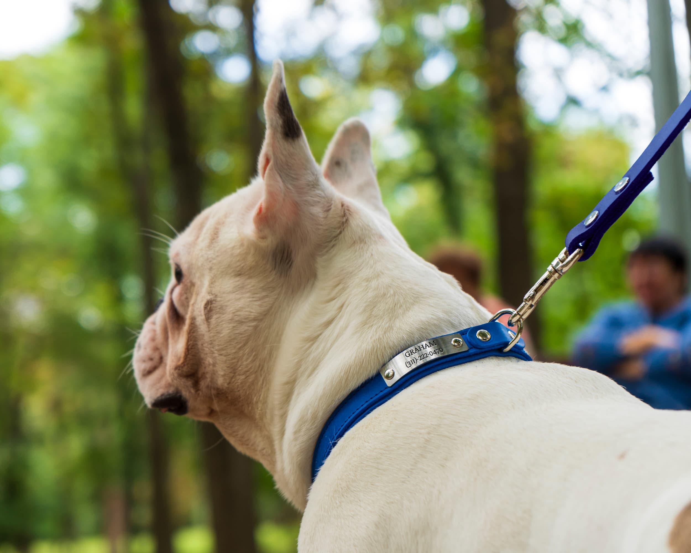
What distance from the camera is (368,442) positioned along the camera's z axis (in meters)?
1.58

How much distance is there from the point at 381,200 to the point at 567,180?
17.1 m

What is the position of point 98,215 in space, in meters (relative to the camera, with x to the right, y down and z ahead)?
(-8.27, -2.05, 20.86)

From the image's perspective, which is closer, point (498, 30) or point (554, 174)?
point (498, 30)

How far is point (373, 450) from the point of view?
1549 mm

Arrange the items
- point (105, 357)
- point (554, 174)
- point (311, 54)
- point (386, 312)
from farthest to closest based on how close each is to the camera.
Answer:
point (105, 357) → point (554, 174) → point (311, 54) → point (386, 312)

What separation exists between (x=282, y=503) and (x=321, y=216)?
24.1 metres

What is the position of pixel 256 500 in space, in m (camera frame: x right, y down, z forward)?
(-1.64, 4.16, 11.52)

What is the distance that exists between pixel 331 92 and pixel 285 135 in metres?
11.4

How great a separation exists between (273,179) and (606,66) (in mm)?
8149

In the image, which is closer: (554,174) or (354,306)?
(354,306)

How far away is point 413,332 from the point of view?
1.75m

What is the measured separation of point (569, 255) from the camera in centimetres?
196

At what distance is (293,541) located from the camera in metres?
24.5

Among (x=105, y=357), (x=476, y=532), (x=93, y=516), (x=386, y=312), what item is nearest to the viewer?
(x=476, y=532)

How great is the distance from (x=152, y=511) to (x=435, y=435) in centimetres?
1481

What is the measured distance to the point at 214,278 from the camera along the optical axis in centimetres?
211

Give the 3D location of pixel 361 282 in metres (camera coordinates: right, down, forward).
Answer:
(0.05, 0.02, 1.90)

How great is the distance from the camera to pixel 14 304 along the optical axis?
78.3ft

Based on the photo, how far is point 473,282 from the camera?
6.04 meters

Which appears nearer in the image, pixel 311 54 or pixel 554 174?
pixel 311 54

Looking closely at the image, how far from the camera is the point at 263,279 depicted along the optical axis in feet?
6.67

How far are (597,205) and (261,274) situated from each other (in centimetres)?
108
